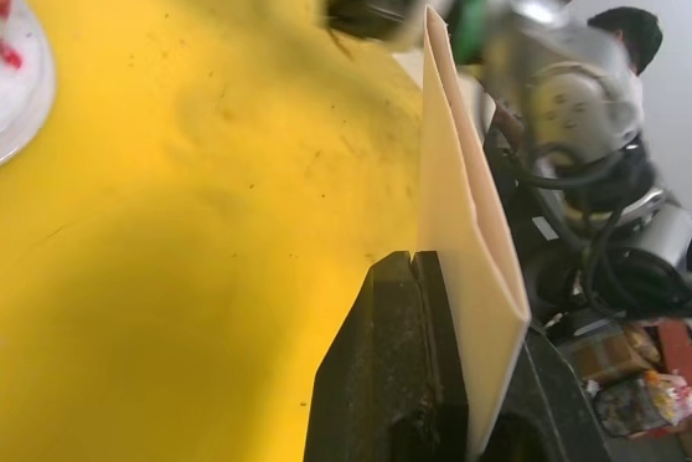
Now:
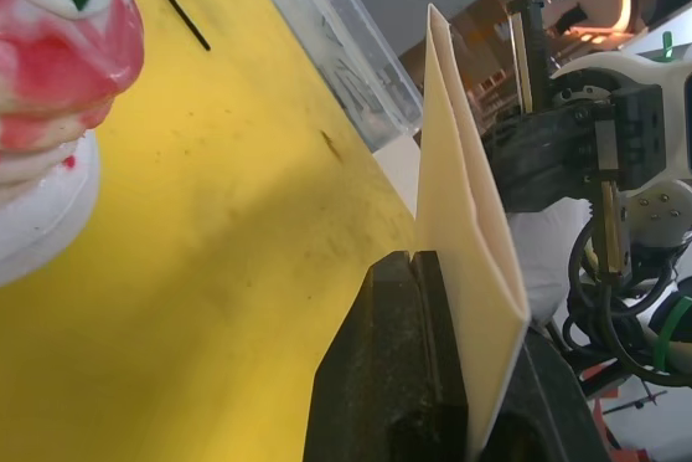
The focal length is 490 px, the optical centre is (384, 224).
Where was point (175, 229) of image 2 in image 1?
[159, 132]
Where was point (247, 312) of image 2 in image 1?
[251, 212]
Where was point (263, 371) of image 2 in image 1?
[274, 270]
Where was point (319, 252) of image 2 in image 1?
[332, 152]
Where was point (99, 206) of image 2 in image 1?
[66, 112]
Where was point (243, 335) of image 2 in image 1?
[248, 236]
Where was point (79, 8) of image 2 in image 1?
out of view
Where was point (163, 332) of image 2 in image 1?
[152, 234]
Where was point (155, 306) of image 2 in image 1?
[141, 208]
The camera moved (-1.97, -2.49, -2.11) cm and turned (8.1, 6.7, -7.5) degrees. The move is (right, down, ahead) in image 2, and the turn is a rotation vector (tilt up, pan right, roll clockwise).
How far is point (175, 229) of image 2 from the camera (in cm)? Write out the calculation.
In image 1: (159, 132)
Lens distortion: small
Without the rotation = (159, 132) rotated by (-8.1, -6.7, 7.5) degrees = (102, 165)
Disparity in x = 102 - 175 = -73 px
Pixels from centre = 102 - 384 = -282 px
Depth = (focal length · move right - pixels from centre · move ahead) / disparity = (490 · (-1.97) - (-282) · (-2.11)) / (-73) = (-965.3 - 595.02) / (-73) = -1560.32 / (-73) = 21.4 cm
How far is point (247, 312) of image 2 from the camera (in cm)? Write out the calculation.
In image 1: (251, 212)
Lens distortion: small
Without the rotation = (251, 212) rotated by (-8.1, -6.7, 7.5) degrees = (185, 260)
Disparity in x = 185 - 247 = -62 px
Pixels from centre = 185 - 384 = -199 px
Depth = (focal length · move right - pixels from centre · move ahead) / disparity = (490 · (-1.97) - (-199) · (-2.11)) / (-62) = (-965.3 - 419.89) / (-62) = -1385.19 / (-62) = 22.3 cm
